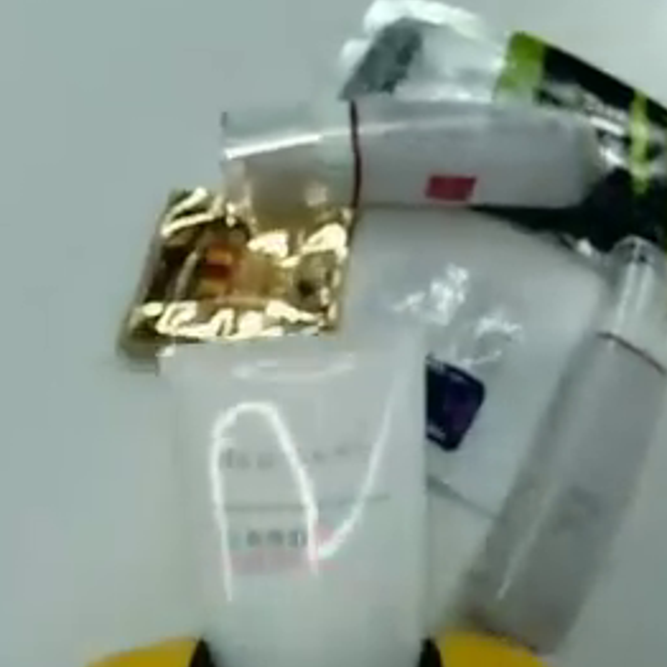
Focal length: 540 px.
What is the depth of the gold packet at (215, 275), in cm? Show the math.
Real span ≈ 6.3 cm
Edges: (146, 269), (342, 287)
Span in pixels = √((342 − 146)² + (287 − 269)²) = 197 px
Distance from the camera = focal length × real span / span in pixels = 540 × 6.3 / 197 = 17.3 cm
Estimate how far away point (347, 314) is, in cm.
16.4
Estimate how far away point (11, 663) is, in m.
0.138
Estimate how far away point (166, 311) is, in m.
0.165
